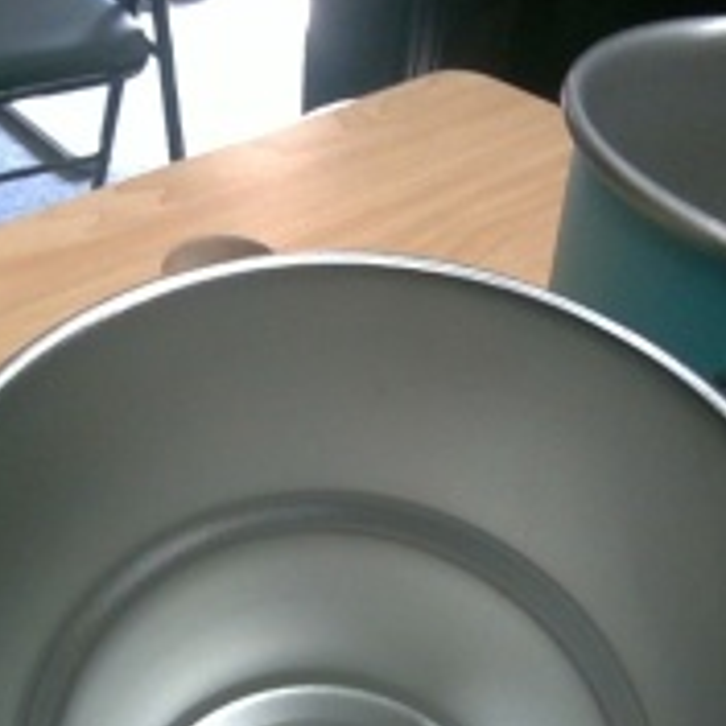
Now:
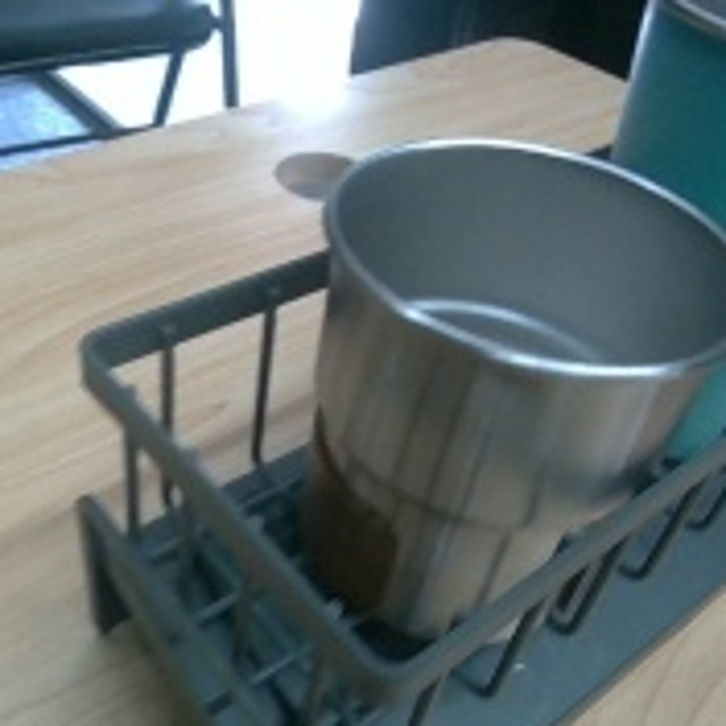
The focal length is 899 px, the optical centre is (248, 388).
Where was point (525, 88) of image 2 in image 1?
[469, 134]
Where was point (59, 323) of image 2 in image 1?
out of view
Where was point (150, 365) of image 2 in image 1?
out of view
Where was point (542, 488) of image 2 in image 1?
out of view
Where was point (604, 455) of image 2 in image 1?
out of view
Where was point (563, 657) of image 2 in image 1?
out of view
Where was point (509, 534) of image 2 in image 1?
out of view
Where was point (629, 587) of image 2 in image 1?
out of view
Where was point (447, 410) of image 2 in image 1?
out of view
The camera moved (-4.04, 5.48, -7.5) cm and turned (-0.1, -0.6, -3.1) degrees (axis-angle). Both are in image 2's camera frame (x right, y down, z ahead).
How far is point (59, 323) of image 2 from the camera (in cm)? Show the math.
Same point in image 1: out of view, so can't triangulate
Estimated depth ≈ 34.4 cm
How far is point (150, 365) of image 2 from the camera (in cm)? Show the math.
Same point in image 1: out of view, so can't triangulate
Estimated depth ≈ 33.1 cm
